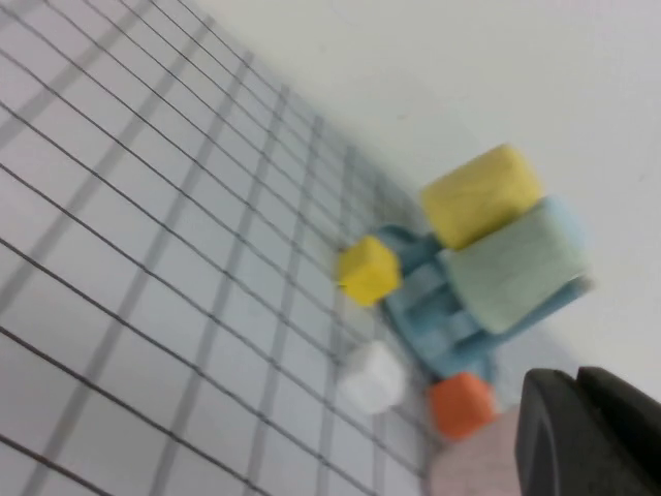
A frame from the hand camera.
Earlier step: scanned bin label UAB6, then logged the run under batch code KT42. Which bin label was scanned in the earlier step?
The bin label scanned was UAB6.

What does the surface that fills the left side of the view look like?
It is a pale grey surface marked with a grid of dark lines.

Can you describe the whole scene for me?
A pale surface with a dark grid stretches across the view, seen at a tilt. Towards the right are several blurry objects, including yellow, white and orange-red block-like shapes and a blue item with a pale green piece and a larger yellow piece by it. Part of a dark gripper shows in the lower right corner.

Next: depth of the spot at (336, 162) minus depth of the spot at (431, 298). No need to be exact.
14 cm

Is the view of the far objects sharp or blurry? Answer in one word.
Blurry

